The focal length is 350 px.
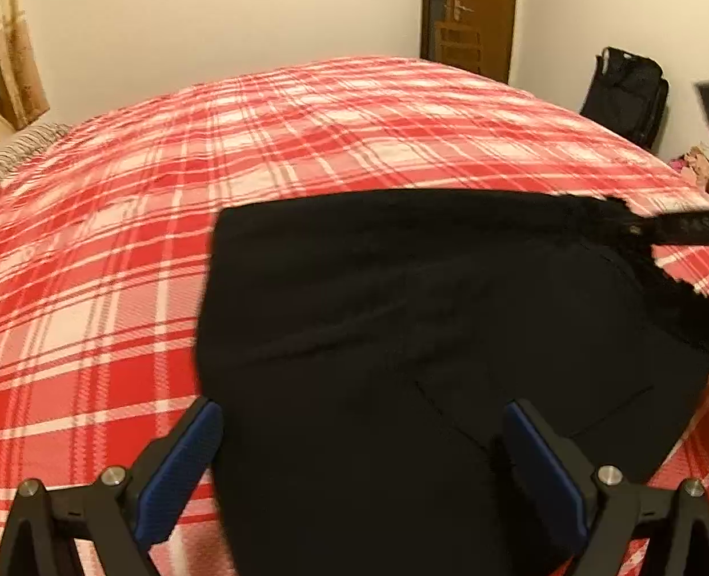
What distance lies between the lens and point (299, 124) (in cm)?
48.3

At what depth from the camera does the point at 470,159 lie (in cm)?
36.6

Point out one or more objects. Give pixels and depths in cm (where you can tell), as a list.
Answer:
- black bag (628, 92)
- red plaid bed (85, 269): 23.9 cm

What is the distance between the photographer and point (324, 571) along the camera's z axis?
0.082m

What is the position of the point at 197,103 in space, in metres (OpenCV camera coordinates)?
(-0.385, -0.458, 0.715)

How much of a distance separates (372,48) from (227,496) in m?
2.513

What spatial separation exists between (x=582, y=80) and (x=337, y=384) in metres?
2.745

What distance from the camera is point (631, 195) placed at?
1.089 ft

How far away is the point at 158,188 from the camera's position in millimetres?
348

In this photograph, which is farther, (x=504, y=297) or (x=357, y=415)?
(x=504, y=297)

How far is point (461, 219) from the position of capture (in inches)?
7.59

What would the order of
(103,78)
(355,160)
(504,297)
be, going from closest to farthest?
(504,297)
(355,160)
(103,78)

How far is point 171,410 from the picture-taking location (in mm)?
150

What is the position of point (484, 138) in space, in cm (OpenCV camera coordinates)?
(17.8, -20.8, 42.8)

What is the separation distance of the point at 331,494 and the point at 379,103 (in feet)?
1.932

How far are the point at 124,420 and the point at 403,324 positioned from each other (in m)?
0.149

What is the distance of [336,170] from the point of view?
35.1 cm

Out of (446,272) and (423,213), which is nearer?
(446,272)
